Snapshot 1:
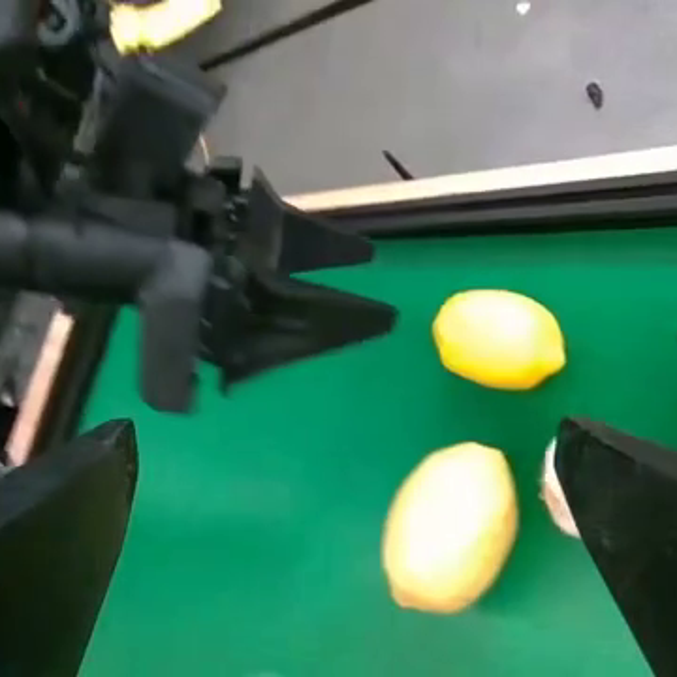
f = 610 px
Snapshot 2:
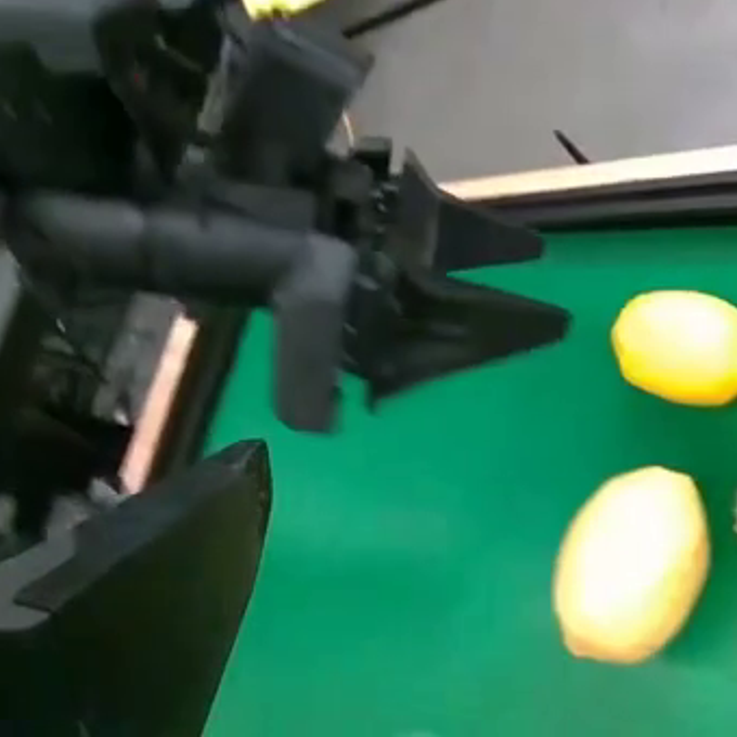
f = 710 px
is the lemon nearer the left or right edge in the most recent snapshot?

right

